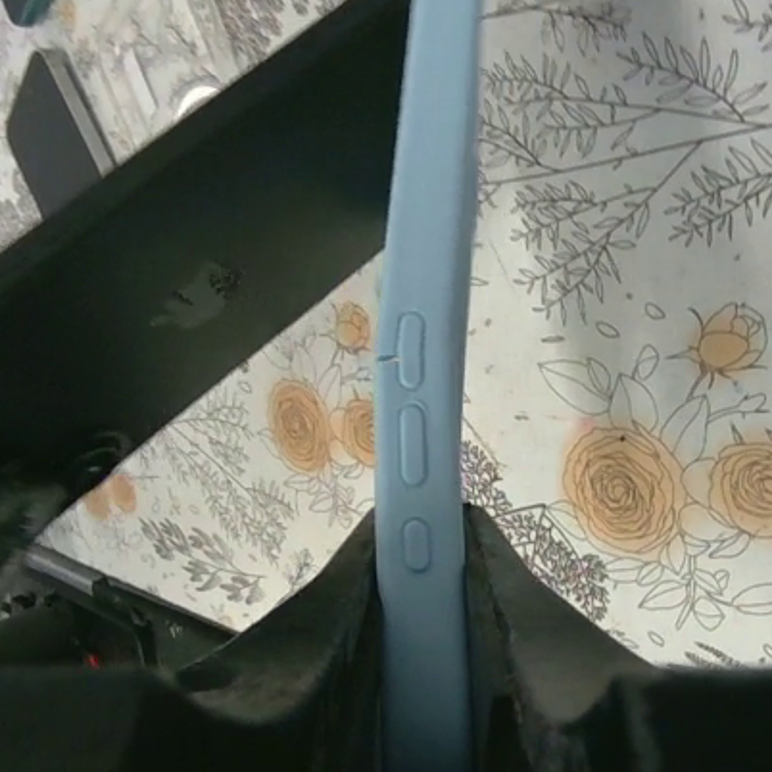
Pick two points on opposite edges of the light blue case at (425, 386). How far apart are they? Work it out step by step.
Actual size ≈ 1.2 cm
Edge pixels: (377, 385), (461, 387)
Size in the image = √((461 − 377)² + (387 − 385)²) = 84 px
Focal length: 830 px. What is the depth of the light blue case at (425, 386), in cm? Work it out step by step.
Distance = focal length × actual size ÷ size in the image = 830 × 1.2 ÷ 84 = 11.9 cm
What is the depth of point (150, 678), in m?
0.034
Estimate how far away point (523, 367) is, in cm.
25.7
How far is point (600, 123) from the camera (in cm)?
22.0
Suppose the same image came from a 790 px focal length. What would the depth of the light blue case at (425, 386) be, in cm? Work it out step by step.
Distance = focal length × actual size ÷ size in the image = 790 × 1.2 ÷ 84 = 11.3 cm
